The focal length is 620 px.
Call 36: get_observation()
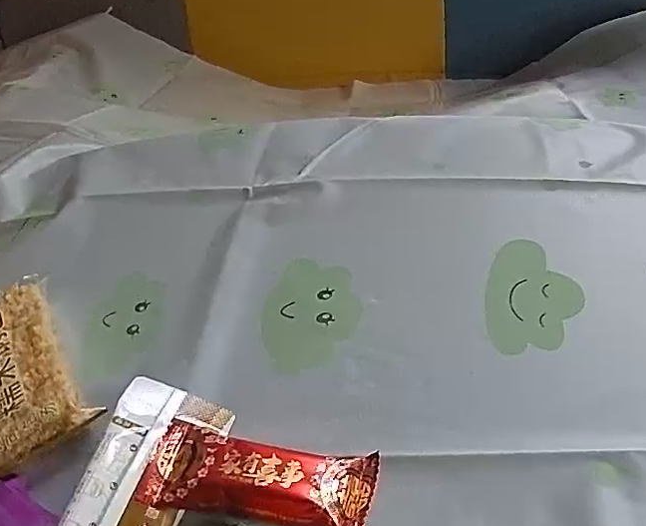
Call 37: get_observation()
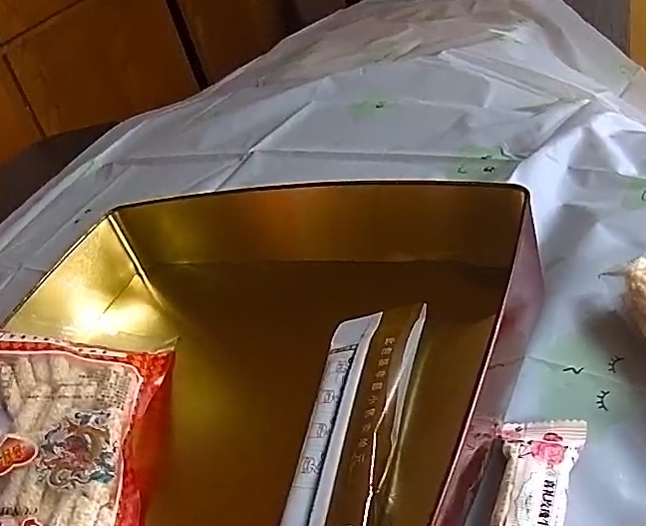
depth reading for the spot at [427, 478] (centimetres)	22.5
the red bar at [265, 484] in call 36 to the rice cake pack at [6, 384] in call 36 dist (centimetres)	13.6
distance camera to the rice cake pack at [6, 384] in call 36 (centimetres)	24.6
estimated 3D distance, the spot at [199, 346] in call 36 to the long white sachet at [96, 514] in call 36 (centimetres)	9.7
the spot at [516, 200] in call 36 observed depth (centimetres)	31.0
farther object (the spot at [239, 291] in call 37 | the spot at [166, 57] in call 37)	spot at [166, 57] in call 37
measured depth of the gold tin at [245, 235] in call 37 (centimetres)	37.1
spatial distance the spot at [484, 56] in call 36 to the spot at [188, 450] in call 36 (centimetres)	75.9
